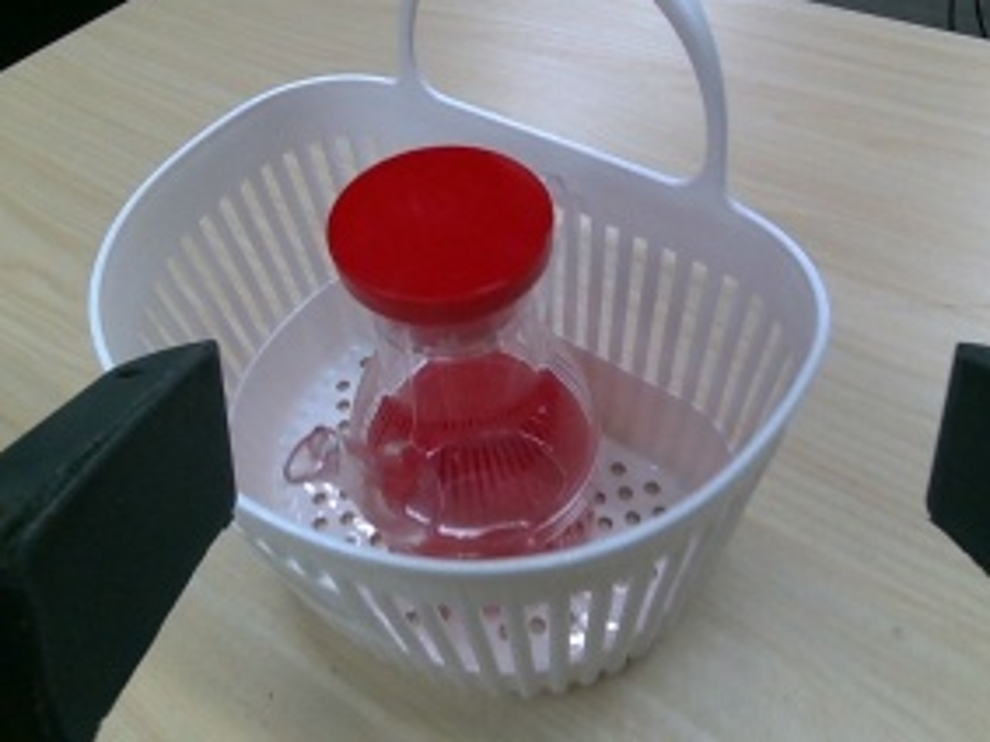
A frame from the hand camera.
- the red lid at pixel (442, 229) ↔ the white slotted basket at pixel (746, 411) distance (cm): 9.5
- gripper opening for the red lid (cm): 4.2
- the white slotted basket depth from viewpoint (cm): 19.0
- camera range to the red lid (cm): 14.2
